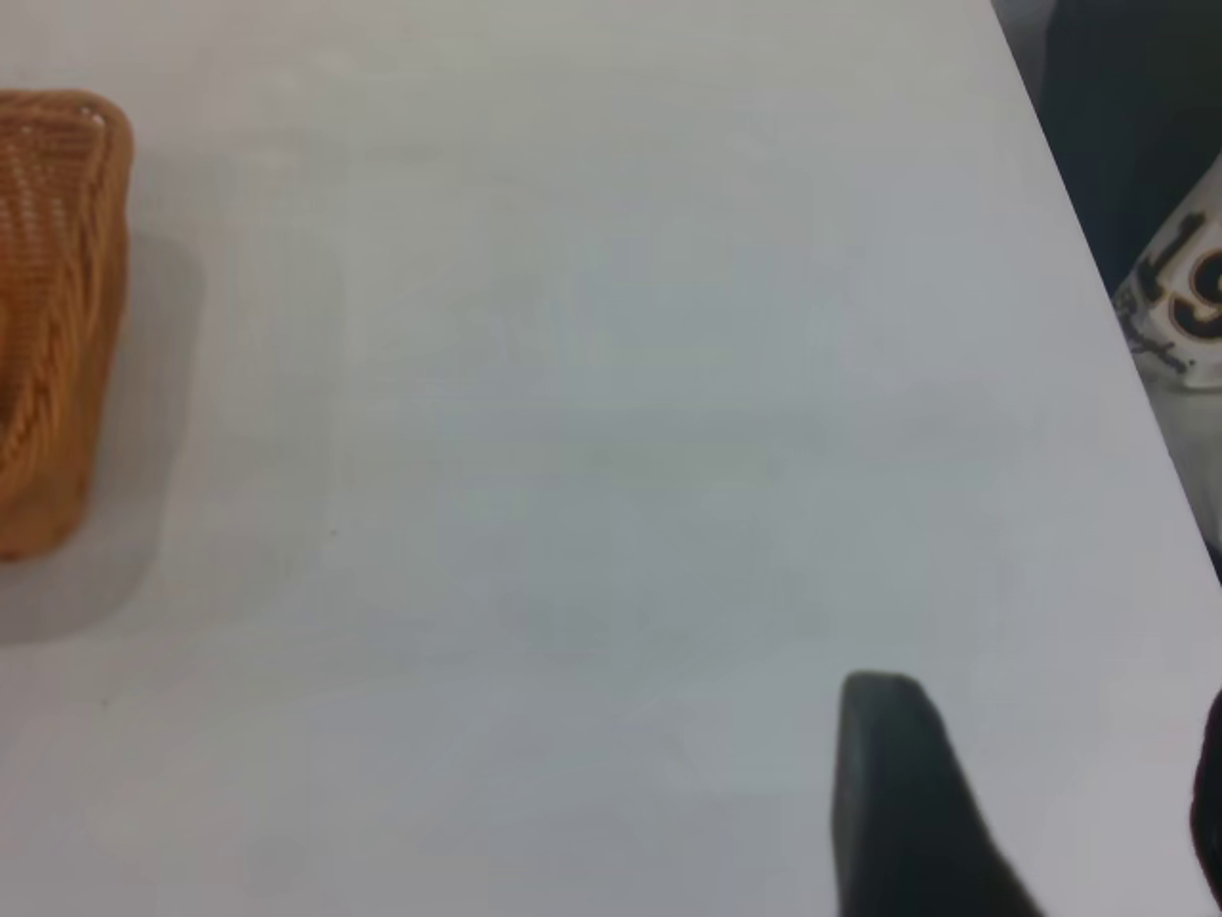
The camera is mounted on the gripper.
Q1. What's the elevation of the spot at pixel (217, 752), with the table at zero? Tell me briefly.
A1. Relative to the table, the height of the spot at pixel (217, 752) is 0.000 m.

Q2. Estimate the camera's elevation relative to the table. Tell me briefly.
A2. The camera is 0.419 m above the table.

